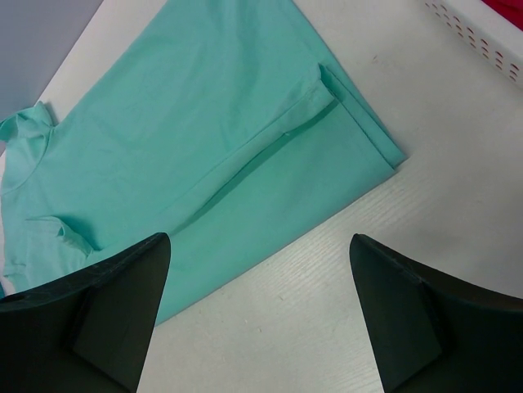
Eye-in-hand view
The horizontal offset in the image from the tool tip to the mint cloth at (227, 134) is 0.030 meters left.
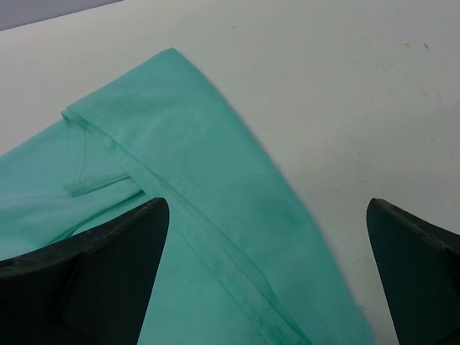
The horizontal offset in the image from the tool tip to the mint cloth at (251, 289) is 0.009 meters left.
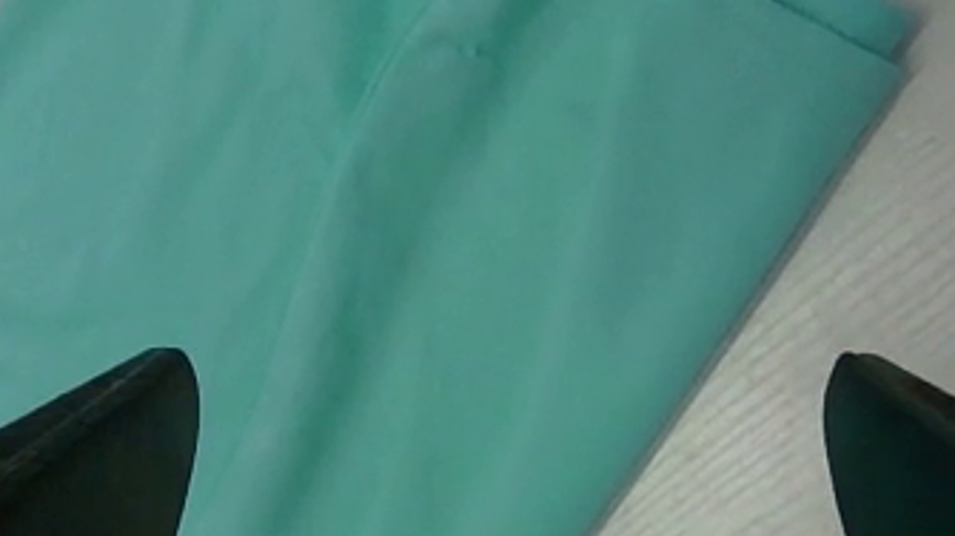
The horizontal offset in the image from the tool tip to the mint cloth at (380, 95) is 0.036 meters left.
